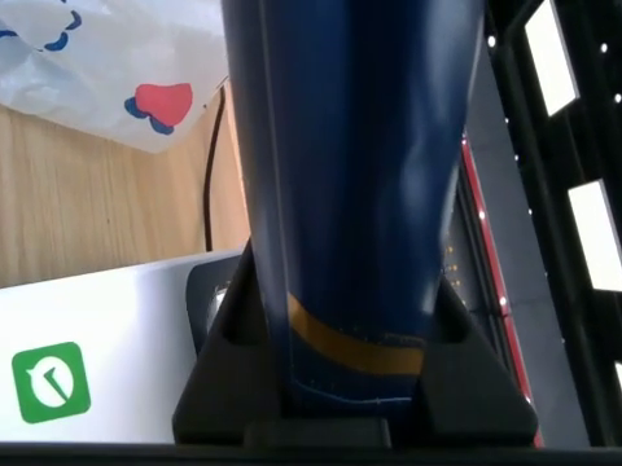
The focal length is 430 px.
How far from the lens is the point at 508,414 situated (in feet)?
0.217

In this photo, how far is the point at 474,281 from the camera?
2.025 meters

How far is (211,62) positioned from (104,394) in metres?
0.144

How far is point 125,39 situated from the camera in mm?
146

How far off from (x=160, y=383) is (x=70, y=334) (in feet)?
0.087

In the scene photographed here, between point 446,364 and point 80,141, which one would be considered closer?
point 446,364

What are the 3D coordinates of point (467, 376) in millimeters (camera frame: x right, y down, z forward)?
(26, 24, 72)

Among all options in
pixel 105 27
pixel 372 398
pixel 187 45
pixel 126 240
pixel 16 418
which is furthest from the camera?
pixel 126 240

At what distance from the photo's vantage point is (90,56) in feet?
0.469

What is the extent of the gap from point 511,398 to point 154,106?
165 millimetres

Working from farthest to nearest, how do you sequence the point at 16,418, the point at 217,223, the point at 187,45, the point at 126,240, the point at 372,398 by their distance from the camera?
1. the point at 217,223
2. the point at 126,240
3. the point at 187,45
4. the point at 16,418
5. the point at 372,398

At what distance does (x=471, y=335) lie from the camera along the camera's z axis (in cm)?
8.0

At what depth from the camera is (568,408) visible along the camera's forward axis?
83.67 inches

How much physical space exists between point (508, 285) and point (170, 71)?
225.5cm

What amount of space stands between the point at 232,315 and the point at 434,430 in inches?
1.69

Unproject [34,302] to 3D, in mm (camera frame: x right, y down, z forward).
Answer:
(-72, 18, 107)

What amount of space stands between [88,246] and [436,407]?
0.530ft

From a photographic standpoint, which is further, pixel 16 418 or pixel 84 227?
pixel 84 227

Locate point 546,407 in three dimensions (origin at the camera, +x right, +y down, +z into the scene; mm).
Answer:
(1150, 856, 2092)

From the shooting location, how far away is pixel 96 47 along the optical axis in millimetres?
142

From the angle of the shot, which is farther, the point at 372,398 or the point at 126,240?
the point at 126,240

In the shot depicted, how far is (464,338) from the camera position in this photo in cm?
8.0

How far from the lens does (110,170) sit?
0.695 ft
